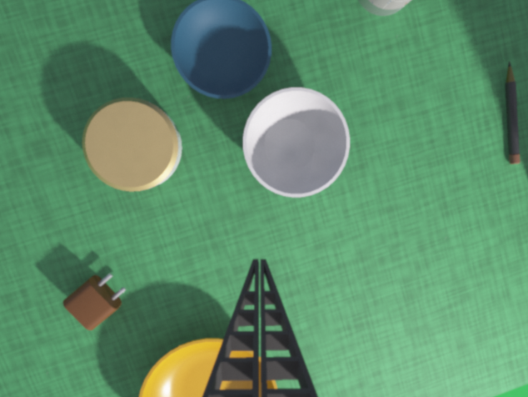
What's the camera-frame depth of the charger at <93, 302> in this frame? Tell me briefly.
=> About 0.337 m.
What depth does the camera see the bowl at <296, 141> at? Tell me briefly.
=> Close to 0.364 m.
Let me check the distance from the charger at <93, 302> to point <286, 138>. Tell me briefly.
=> roughly 0.248 m
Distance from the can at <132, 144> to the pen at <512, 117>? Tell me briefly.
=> I'd say 0.397 m.
